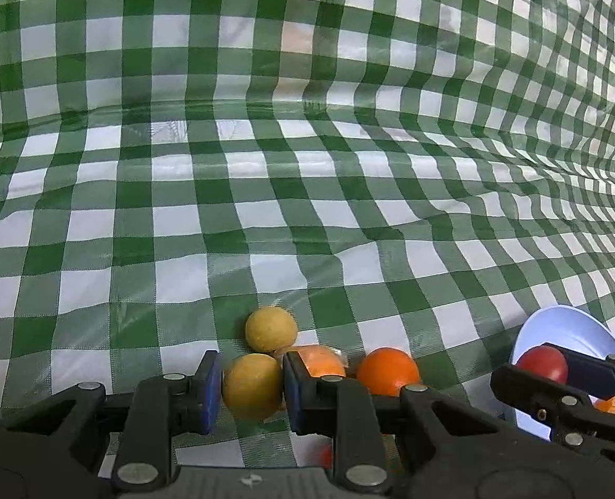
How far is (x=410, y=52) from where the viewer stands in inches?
15.21

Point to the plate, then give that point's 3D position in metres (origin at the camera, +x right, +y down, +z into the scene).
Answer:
(568,331), at (0.229, 0.066, 0.274)

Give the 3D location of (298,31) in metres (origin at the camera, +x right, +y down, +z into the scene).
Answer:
(-0.003, -0.214, 0.338)

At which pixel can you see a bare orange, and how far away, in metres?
(388, 371), 0.200 metres

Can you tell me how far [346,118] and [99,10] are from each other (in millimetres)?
275

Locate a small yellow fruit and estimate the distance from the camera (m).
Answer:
(252, 387), 0.130 m

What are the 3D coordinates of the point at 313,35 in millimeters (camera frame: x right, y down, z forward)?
(12, -213, 346)

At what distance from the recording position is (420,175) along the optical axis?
0.371m

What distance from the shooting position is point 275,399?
13.2 centimetres

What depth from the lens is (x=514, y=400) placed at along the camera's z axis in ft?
0.489

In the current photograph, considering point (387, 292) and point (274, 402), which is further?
point (387, 292)

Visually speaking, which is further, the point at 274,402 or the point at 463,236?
the point at 463,236

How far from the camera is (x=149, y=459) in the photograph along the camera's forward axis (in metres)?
0.059

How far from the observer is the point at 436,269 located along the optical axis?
290 mm

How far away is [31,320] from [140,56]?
0.813 ft

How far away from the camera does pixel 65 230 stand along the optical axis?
22.4 centimetres

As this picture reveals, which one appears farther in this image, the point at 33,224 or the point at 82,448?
the point at 33,224

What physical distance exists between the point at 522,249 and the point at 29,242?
0.422 metres

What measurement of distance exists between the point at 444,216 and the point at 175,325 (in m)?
0.244

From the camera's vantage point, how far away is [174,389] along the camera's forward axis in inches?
3.77
